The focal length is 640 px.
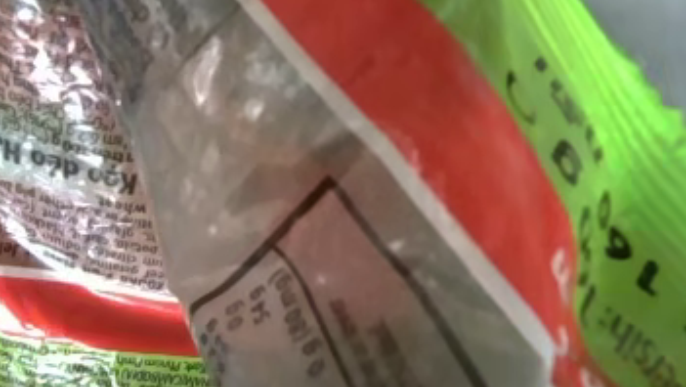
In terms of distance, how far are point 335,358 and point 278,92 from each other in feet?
0.10

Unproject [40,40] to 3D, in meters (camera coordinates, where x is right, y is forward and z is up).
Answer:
(-0.053, 0.109, 0.027)

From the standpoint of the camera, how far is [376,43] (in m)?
0.07

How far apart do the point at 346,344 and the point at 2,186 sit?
8.2 cm

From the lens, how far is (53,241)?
121 mm

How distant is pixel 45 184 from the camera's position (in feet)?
0.38

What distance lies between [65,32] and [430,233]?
0.08 m

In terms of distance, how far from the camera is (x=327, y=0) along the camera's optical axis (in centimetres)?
7.7

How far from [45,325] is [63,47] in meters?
0.06

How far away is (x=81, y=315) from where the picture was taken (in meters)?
0.13

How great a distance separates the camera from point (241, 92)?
0.256ft

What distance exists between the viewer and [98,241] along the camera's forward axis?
120 millimetres

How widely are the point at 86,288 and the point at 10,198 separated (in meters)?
0.02

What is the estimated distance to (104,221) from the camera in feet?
0.39

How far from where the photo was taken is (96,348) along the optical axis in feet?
0.42

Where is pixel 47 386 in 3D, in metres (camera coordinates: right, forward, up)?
(-0.059, 0.131, -0.039)

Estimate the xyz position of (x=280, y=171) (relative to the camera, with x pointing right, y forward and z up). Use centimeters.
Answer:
(-0.7, 7.5, 0.3)

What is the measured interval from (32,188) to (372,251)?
0.08 m
